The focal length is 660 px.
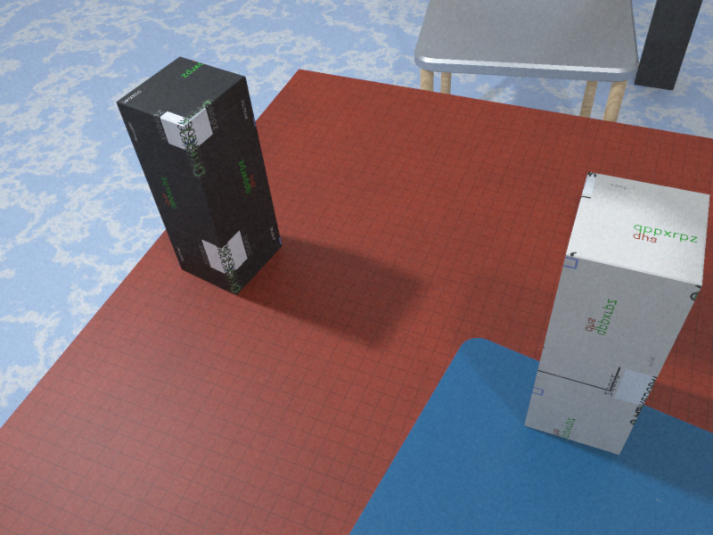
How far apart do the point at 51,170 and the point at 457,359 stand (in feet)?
5.661

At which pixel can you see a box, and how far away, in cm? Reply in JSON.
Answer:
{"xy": [618, 307], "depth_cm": 37.3}

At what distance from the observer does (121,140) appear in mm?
2002

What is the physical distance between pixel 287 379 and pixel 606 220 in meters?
0.285

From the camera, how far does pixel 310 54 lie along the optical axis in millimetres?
2263

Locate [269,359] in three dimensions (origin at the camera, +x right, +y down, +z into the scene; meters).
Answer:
(-0.073, 0.077, 0.556)

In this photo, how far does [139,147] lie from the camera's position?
52.1 centimetres

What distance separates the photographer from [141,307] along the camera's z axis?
1.984 ft

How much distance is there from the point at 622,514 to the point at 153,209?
154.8 centimetres

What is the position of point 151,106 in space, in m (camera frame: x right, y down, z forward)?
(-0.150, -0.118, 0.486)

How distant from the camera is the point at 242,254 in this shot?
1.937ft

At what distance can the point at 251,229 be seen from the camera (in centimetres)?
58.8

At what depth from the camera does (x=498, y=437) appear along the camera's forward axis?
0.495m

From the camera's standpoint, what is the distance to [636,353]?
1.295ft

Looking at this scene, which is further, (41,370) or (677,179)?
(41,370)

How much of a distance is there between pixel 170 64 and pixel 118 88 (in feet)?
6.055

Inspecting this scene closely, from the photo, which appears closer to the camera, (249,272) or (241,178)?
(241,178)

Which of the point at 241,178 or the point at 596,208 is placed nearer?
the point at 596,208
